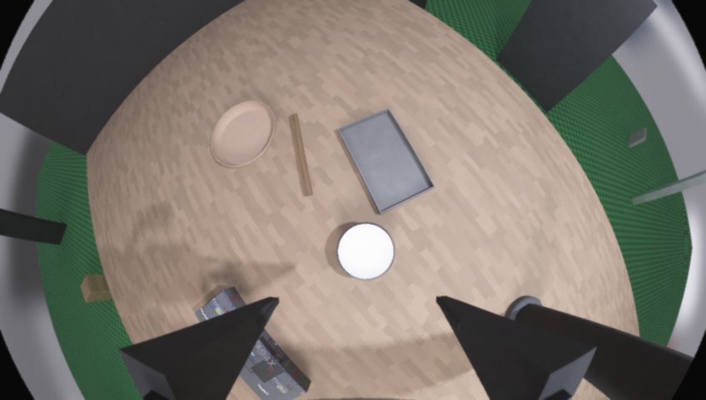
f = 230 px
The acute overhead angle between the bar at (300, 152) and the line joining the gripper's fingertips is 76 degrees.
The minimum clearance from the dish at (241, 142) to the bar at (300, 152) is 27 mm.
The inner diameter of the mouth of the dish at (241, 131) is 135 mm.
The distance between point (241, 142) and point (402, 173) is 303 mm.
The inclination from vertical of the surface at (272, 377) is 90 degrees.
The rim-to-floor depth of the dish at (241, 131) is 20 mm.
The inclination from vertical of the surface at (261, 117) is 89 degrees.
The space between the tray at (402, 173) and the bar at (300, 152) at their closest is 65 mm.
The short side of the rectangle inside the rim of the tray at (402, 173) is 95 mm.
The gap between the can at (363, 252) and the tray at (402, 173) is 18 mm.
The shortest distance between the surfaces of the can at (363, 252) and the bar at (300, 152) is 81 mm.
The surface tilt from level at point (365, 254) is 0 degrees.
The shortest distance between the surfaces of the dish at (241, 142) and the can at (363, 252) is 194 mm.
